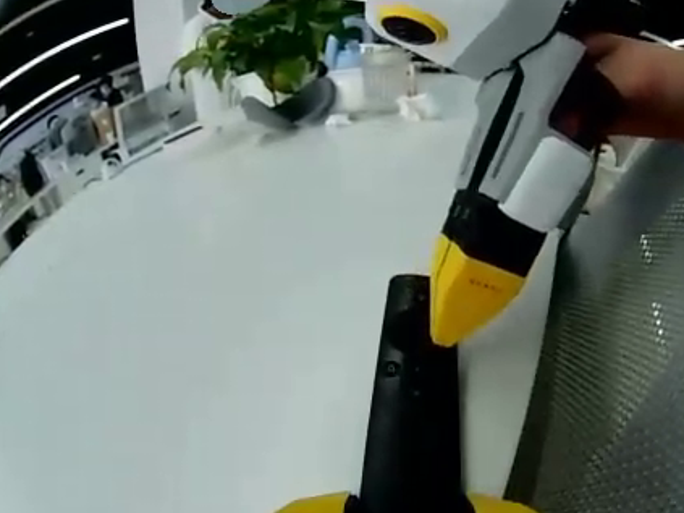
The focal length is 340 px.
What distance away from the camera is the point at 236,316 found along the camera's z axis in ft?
0.70

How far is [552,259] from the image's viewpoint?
0.686 ft

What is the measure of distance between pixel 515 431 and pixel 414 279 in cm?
9.4

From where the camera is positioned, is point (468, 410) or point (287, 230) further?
point (287, 230)

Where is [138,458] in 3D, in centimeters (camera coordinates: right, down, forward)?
(-11.8, 9.7, 13.8)

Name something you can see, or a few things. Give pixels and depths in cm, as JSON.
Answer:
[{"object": "black remote control", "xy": [406, 428], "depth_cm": 11.9}, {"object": "potted plant", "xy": [275, 54], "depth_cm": 56.3}, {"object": "white table", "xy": [154, 360], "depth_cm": 19.4}]

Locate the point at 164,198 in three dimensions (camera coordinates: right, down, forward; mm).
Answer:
(-262, -95, 450)

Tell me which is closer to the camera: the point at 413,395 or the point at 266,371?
the point at 413,395

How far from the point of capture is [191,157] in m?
0.61

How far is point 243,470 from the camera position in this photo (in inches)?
5.04

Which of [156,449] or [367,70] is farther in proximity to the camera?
[367,70]

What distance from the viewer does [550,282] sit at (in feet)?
0.63

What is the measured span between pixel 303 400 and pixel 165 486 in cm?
8.7

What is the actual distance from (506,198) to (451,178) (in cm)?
24.4

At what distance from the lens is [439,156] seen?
39.4 cm

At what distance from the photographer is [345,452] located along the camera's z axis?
12.9 cm

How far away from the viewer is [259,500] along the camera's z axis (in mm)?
115

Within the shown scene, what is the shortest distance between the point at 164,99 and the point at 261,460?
306.5 centimetres
